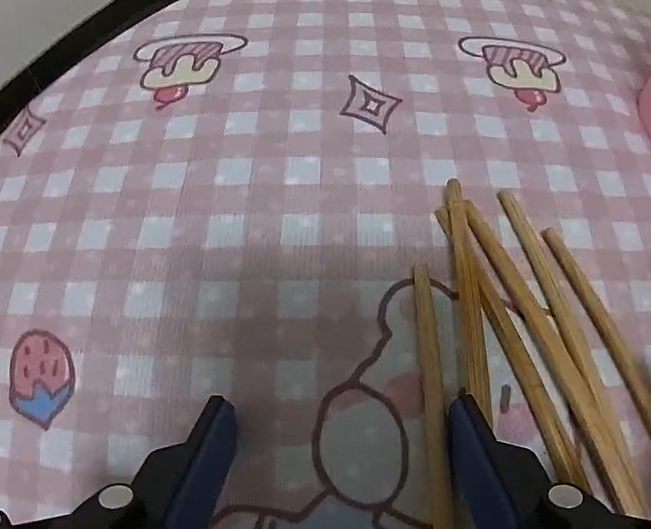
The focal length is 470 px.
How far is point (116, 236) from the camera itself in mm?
150

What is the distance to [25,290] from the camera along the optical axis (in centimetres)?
14.0

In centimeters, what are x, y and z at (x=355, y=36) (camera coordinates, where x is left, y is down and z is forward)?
(-1.3, -10.5, 19.9)

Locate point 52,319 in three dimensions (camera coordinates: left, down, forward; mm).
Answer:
(90, 17, 136)

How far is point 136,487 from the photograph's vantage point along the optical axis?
80 millimetres

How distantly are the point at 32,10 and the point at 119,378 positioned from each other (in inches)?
57.53

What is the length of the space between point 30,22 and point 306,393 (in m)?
1.499

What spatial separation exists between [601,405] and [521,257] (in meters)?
0.055

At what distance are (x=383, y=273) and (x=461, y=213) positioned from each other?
34mm

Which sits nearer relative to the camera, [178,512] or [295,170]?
[178,512]

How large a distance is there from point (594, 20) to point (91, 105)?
0.273 meters

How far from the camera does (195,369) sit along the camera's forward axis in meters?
0.129

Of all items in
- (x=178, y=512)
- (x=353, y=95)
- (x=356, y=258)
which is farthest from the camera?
(x=353, y=95)

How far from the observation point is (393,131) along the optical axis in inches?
6.68

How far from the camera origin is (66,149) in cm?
17.0

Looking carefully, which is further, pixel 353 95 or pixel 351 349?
pixel 353 95

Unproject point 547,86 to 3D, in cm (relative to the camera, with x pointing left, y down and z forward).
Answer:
(-9.9, -8.1, 18.5)

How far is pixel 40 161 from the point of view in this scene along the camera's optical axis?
0.168m

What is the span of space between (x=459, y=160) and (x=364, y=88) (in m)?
0.050

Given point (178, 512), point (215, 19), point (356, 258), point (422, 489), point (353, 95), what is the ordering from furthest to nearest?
point (215, 19) → point (353, 95) → point (356, 258) → point (422, 489) → point (178, 512)

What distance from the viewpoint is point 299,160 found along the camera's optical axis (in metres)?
0.163

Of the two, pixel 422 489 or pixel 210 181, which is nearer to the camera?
pixel 422 489

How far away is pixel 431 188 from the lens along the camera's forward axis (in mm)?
157
